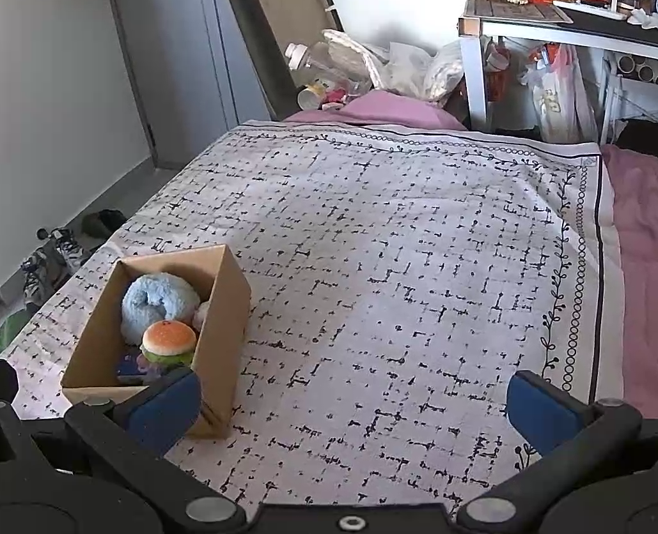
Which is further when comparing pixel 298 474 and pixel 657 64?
pixel 657 64

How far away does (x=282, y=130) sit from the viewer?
3.107 ft

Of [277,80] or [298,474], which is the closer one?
[298,474]

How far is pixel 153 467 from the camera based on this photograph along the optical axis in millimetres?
67

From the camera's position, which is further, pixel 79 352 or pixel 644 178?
pixel 644 178

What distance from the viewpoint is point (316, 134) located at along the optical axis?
91.1cm

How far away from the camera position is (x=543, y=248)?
0.578 metres

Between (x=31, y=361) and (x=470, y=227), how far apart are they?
0.624m

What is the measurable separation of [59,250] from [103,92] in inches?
25.81

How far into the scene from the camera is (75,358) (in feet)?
1.432

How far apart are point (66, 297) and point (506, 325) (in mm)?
603

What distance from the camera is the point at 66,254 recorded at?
1.422m

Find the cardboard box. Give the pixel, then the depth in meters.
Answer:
[224,322], 0.480 meters

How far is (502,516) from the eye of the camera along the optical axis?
0.054 metres

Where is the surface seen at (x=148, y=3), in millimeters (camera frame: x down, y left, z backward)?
(-972, 685, -1492)

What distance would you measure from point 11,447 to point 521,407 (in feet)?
0.386

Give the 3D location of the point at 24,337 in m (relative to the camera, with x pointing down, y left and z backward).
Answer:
(0.102, 0.434, -0.577)

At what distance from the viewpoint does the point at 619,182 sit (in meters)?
0.661
